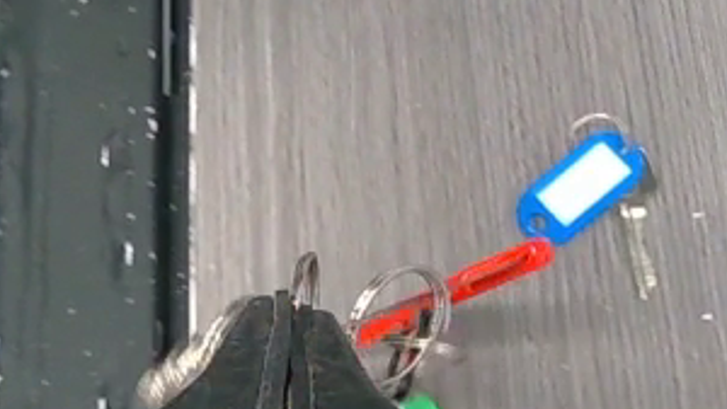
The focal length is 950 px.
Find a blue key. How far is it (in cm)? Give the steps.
Location: (602, 170)
Edge pixels: (529, 235), (630, 145)
Span in pixels = √((630 - 529)² + (235 - 145)²) = 135 px
Actual span ≈ 4.6 cm
Distance = focal length · actual span / span in pixels = 950 · 4.6 / 135 = 32.4 cm
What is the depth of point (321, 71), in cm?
34.5
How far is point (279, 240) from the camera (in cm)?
32.9
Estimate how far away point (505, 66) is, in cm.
33.9
